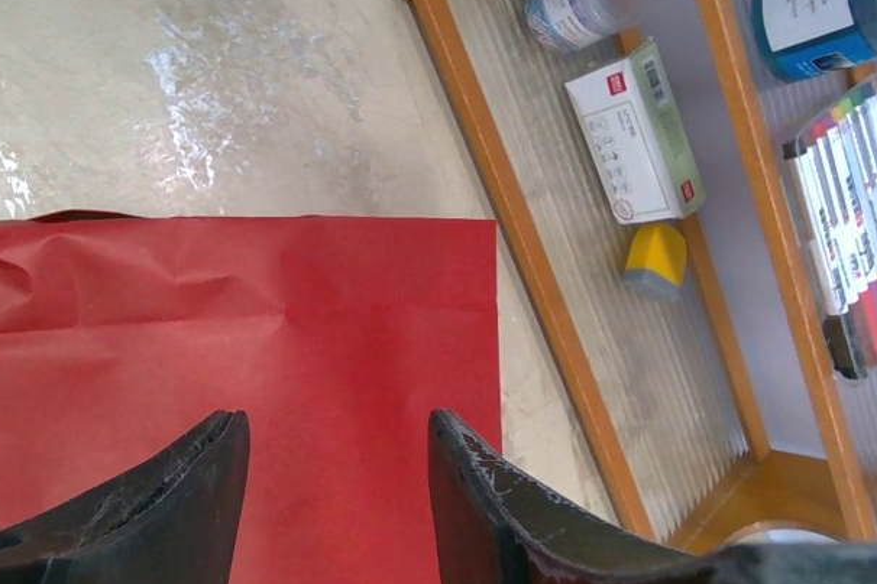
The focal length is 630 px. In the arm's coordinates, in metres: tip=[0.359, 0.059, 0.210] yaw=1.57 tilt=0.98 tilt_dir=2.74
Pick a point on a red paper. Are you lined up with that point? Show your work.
Red paper: at (310, 321)
Spot straight below the gripper: (196, 386)
Error right in the picture ≈ 0.046 m
Error up in the picture ≈ 0.027 m
Picture right, in the arm's axes = (cos(yaw), sin(yaw)) = (cos(1.57), sin(1.57)) = (0.001, 1.000)
Picture up, in the arm's axes = (-sin(yaw), cos(yaw)) = (-1.000, 0.001)
Move = error right · picture right + error up · picture up = 0.046 · (0.001, 1.000) + 0.027 · (-1.000, 0.001) = (-0.027, 0.046) m
New position = tip + move = (0.359, 0.059) + (-0.027, 0.046) = (0.332, 0.105) m
Distance to move = √((-0.027)² + 0.046²) = 0.053 m
Lined up (within 0.02 m)? 0.053 ≥ 0.02, so no
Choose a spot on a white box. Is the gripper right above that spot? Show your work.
White box: at (621, 96)
Spot straight below the gripper: (196, 386)
Error right in the picture ≈ 0.274 m
Error up in the picture ≈ 0.179 m
Picture right, in the arm's axes = (cos(yaw), sin(yaw)) = (cos(1.57), sin(1.57)) = (0.001, 1.000)
Picture up, in the arm's axes = (-sin(yaw), cos(yaw)) = (-1.000, 0.001)
Move = error right · picture right + error up · picture up = 0.274 · (0.001, 1.000) + 0.179 · (-1.000, 0.001) = (-0.179, 0.274) m
New position = tip + move = (0.359, 0.059) + (-0.179, 0.274) = (0.180, 0.333) m
Distance to move = √((-0.179)² + 0.274²) = 0.327 m
Lined up (within 0.02 m)? 0.327 ≥ 0.02, so no
